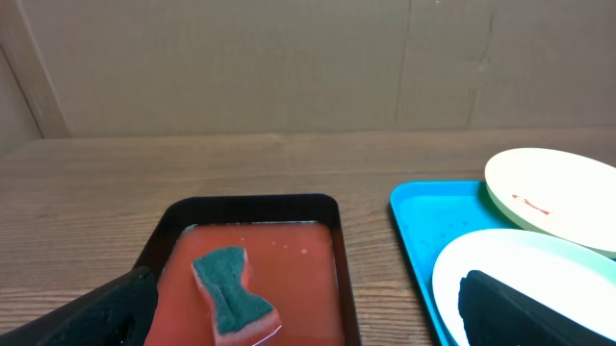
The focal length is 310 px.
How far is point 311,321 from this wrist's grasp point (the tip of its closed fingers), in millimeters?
192

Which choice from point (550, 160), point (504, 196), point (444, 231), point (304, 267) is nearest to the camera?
point (304, 267)

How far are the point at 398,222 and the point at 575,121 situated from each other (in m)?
0.53

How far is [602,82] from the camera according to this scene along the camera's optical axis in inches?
22.70

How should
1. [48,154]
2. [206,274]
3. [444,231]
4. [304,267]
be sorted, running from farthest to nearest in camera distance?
[48,154] > [444,231] > [304,267] > [206,274]

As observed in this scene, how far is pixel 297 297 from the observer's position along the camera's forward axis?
0.28 meters

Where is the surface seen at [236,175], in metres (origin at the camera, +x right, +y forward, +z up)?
(-0.112, 0.481, -0.002)

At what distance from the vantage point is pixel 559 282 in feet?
0.94

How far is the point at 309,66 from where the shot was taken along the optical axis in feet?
1.87

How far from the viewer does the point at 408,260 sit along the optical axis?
0.32 metres

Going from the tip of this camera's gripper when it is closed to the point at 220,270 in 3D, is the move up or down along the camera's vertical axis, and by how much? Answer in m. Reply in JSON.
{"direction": "down", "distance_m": 0.052}

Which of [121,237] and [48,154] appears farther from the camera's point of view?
[48,154]

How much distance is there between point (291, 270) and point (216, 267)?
0.07 m

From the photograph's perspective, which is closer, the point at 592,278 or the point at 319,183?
the point at 592,278

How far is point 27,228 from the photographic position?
0.38 m

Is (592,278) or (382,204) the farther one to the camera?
(382,204)

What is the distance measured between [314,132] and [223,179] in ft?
0.73

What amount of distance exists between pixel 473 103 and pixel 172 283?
0.59 meters

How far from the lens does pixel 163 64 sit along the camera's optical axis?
1.876 ft

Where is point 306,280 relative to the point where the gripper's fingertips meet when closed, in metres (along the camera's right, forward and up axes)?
(-0.002, 0.205, -0.069)

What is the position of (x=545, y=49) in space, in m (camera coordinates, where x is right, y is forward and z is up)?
(0.422, 0.552, 0.223)

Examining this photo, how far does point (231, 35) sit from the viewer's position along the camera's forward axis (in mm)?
546

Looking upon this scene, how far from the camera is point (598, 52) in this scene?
0.55m

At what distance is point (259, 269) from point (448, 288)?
176 mm

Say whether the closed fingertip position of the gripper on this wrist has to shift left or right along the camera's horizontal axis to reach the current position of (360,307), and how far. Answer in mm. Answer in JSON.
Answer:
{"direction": "right", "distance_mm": 46}

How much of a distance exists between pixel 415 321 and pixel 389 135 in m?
0.40

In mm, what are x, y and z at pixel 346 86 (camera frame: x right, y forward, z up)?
(69, 588, 164)
